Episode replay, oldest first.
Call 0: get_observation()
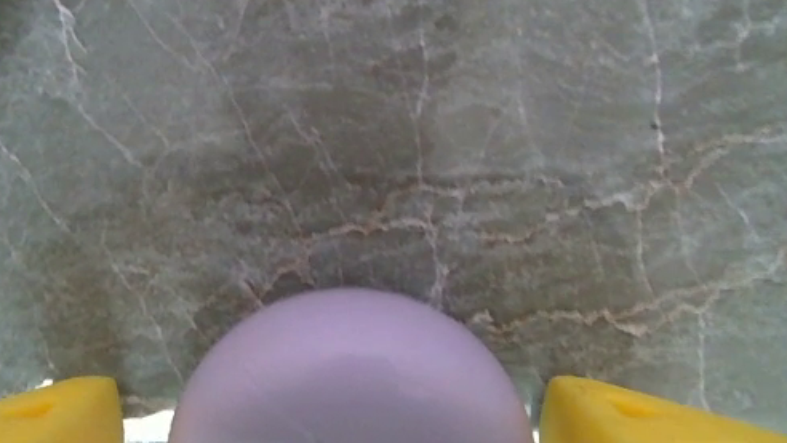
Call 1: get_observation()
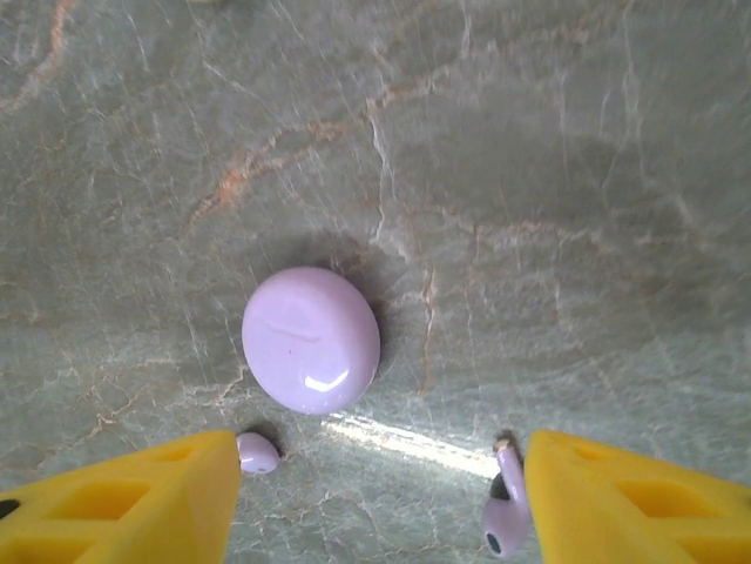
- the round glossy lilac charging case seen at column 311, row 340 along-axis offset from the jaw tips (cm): 5.0
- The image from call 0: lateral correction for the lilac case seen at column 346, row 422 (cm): 0.2 to the right
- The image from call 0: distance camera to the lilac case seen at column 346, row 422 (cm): 7.3
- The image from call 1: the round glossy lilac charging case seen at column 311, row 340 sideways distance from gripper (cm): 2.1 to the left
